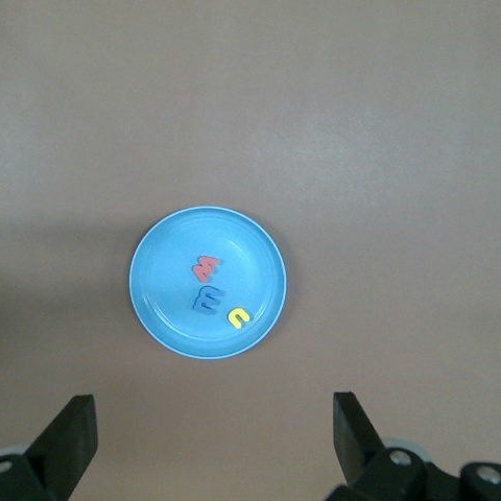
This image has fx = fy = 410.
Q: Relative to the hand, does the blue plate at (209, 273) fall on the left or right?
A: Left
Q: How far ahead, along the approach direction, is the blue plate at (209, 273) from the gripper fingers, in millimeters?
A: 363mm
